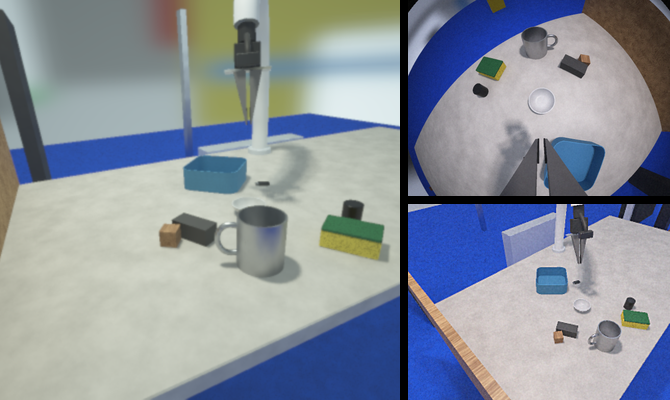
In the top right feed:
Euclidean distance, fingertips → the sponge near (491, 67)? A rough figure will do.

0.30 metres

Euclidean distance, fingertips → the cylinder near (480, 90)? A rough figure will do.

0.27 metres

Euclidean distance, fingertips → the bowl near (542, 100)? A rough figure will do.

0.20 metres

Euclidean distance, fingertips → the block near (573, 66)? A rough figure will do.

0.26 metres

